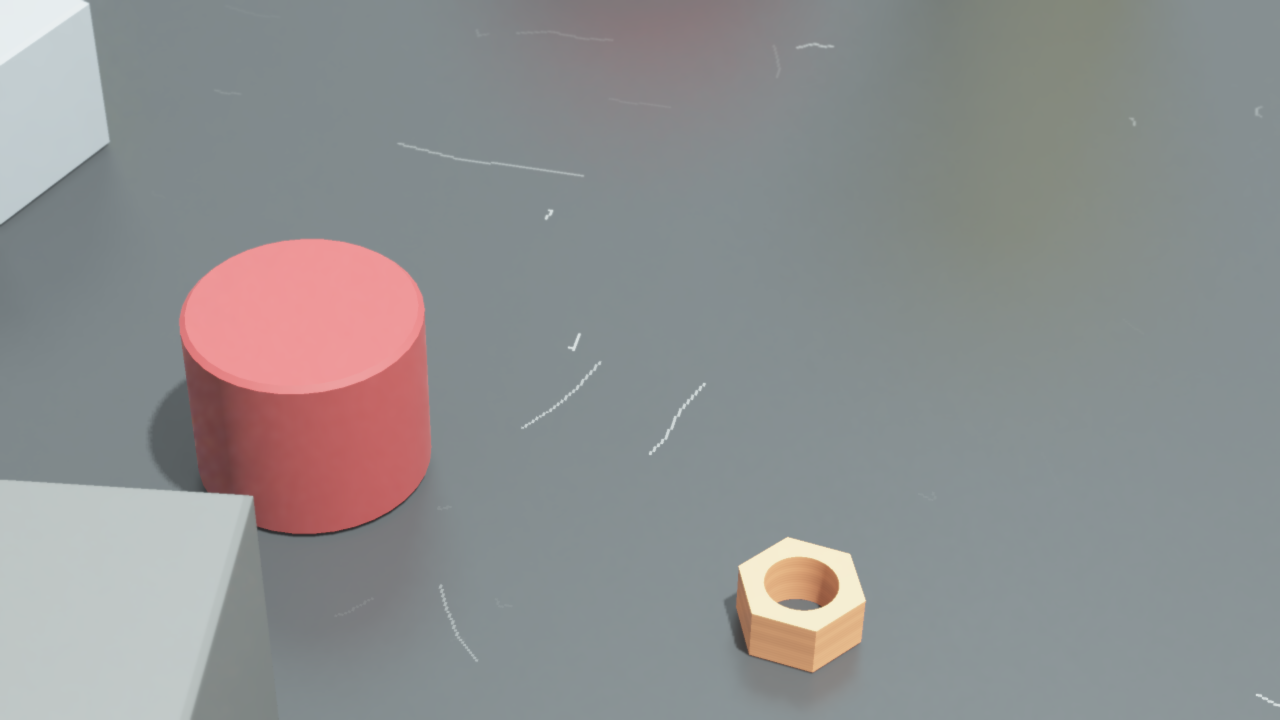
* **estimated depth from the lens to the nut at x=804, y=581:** 34.7 centimetres
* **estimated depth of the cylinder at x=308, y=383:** 34.0 centimetres
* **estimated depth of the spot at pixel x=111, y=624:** 26.3 centimetres
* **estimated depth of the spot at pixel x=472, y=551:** 35.6 centimetres
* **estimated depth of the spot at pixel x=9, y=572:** 26.8 centimetres
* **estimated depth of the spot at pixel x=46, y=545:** 27.2 centimetres
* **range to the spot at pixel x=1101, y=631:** 34.6 centimetres
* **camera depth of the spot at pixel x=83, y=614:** 26.4 centimetres
